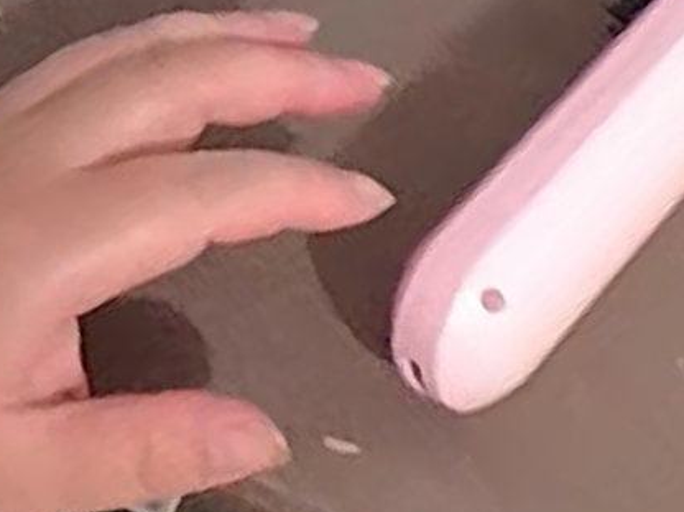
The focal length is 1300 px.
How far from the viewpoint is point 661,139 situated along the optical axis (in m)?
0.291

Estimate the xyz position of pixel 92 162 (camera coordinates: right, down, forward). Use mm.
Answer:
(-49, -18, 255)

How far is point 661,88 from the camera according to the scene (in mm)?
287

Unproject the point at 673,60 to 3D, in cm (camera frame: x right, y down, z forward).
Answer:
(7.2, -4.3, 28.9)

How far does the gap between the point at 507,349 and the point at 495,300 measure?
1.7 cm

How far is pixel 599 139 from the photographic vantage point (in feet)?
0.906

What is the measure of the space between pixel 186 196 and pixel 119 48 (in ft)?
0.143

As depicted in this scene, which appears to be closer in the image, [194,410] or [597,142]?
[194,410]

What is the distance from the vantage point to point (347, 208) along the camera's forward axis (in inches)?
10.39

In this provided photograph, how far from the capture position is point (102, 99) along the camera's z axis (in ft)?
0.861

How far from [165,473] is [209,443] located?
0.036 feet

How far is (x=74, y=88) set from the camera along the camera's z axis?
266 mm

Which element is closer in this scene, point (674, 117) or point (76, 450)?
point (76, 450)

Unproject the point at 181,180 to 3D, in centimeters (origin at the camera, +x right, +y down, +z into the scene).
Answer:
(-3.1, -1.5, 25.3)

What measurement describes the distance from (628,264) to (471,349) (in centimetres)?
5.2

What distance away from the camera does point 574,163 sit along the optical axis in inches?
10.70

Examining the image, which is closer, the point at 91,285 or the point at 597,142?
the point at 91,285

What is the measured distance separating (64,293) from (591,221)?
11.0 centimetres

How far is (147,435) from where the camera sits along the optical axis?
0.246 m

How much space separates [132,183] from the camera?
252mm

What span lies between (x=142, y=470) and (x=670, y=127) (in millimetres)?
137
